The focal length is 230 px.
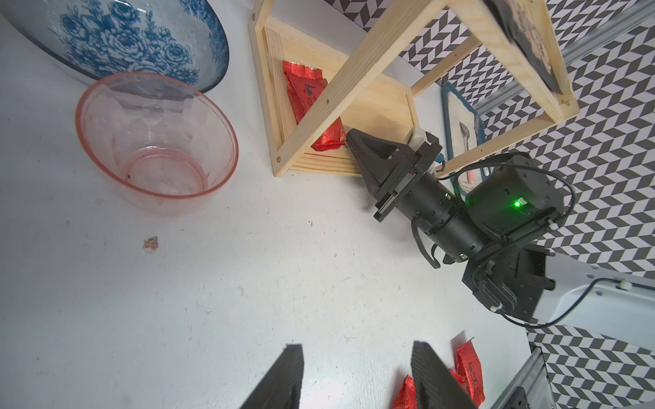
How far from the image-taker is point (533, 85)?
0.633 feet

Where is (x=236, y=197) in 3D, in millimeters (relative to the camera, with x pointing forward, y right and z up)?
(231, -111, 20)

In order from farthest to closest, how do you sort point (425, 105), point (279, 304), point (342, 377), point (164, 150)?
1. point (425, 105)
2. point (342, 377)
3. point (279, 304)
4. point (164, 150)

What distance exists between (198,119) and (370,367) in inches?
11.87

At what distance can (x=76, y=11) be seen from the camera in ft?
0.55

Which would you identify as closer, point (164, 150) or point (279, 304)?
point (164, 150)

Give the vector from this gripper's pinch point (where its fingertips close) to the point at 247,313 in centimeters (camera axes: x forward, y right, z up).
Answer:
(11.9, -9.3, -3.2)

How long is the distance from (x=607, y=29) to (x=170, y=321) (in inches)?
39.11

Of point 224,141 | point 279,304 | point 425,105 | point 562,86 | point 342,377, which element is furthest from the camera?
point 425,105

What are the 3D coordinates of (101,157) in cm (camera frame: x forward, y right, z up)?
(12.7, -13.6, 3.2)

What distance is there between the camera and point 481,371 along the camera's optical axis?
405 millimetres

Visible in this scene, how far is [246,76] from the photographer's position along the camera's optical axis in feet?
0.88

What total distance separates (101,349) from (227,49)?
0.23 metres

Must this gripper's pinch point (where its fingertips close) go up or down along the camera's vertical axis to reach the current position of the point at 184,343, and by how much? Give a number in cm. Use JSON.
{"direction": "down", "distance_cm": 4.2}

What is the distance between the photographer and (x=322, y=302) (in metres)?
0.27

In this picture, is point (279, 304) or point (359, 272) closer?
point (279, 304)

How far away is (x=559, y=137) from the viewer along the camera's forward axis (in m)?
0.64

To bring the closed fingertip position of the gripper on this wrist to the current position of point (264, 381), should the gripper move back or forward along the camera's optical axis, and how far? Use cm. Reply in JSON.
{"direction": "back", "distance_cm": 2.7}

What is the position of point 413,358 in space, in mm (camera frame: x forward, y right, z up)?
(90, 26, -51)

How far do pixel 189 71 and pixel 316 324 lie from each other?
26.6 centimetres

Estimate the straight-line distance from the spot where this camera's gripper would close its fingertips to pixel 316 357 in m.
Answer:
0.18

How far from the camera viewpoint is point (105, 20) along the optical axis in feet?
0.59

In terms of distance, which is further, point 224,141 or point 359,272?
point 359,272

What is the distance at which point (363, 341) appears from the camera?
289 mm

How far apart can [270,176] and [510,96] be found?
801 millimetres

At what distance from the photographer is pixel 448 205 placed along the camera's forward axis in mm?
261

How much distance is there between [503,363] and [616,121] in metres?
0.61
